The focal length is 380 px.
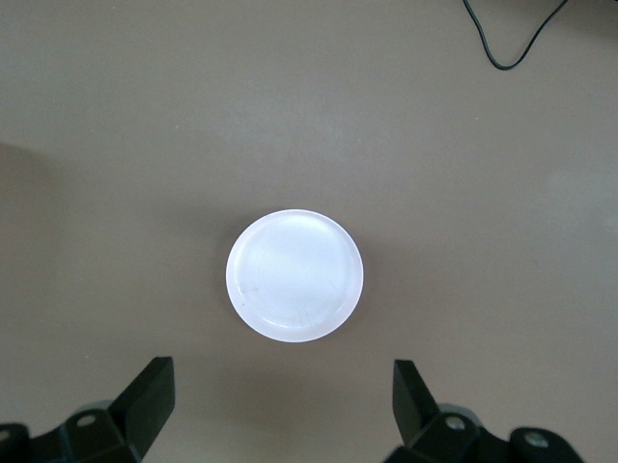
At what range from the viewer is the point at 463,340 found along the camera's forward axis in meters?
0.541

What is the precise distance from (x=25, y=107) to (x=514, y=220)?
0.671 meters

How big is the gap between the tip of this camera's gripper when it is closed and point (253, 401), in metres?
0.431

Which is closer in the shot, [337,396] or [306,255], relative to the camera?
[306,255]

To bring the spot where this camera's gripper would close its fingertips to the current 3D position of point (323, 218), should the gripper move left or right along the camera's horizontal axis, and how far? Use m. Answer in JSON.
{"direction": "right", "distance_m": 0.027}

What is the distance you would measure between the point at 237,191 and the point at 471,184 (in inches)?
12.59

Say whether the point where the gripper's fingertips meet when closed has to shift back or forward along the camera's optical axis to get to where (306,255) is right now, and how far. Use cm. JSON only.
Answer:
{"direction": "forward", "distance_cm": 34.7}

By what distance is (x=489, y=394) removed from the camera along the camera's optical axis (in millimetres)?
554

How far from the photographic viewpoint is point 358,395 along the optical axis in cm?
54.8

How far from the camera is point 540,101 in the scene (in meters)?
0.497

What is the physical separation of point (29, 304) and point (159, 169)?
26.6 cm

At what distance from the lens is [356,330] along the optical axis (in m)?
0.535

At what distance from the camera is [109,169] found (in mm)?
494

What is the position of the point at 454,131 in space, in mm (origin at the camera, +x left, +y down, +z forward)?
(-192, -136, 499)

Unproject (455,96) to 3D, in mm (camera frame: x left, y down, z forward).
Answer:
(-191, -181, 493)

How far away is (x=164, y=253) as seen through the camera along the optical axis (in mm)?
512

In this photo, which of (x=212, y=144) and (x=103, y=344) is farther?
(x=103, y=344)

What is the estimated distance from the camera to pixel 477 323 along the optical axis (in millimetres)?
539

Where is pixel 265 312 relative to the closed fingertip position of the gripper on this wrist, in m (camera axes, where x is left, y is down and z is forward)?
(0.054, 0.050, 0.357)

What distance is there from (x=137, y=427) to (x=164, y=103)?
0.454 metres

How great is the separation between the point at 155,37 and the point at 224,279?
1.074 ft

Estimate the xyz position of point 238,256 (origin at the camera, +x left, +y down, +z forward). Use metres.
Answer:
(0.099, 0.031, 0.503)

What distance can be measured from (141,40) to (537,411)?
0.766 metres

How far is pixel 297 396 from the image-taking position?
1.789 ft

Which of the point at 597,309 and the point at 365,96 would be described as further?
the point at 597,309
